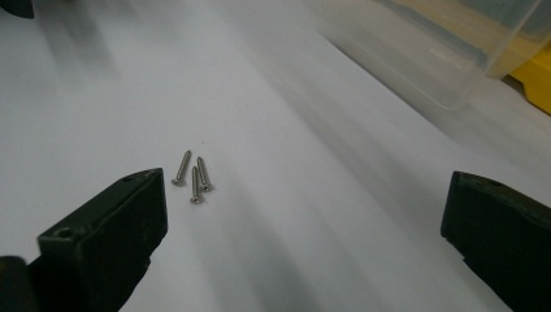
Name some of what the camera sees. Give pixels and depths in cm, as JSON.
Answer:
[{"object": "drawer", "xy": [435, 50], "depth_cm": 21.0}, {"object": "screws", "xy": [195, 185], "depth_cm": 16.3}]

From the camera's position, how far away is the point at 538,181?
0.154 metres

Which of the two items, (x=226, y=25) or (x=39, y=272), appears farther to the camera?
(x=226, y=25)

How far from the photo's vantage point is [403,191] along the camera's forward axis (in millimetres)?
155

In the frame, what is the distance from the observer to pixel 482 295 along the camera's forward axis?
0.420 ft

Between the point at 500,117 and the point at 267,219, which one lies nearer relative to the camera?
the point at 267,219

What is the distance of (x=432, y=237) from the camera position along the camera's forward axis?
0.142m

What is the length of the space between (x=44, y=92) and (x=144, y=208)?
0.674ft

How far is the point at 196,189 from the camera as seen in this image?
0.532ft

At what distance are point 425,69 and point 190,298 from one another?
0.208 meters

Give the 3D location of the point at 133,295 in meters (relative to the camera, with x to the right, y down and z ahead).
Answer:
(-0.069, 0.068, 0.136)

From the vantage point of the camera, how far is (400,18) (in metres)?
0.230

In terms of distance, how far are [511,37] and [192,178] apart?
21.2 cm

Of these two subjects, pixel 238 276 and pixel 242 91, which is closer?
pixel 238 276

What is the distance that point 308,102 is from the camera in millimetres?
191

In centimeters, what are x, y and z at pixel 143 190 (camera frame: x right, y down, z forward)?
(-3.5, 0.9, 7.5)

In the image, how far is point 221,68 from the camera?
0.700 feet

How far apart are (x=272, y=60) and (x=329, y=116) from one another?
0.220 ft
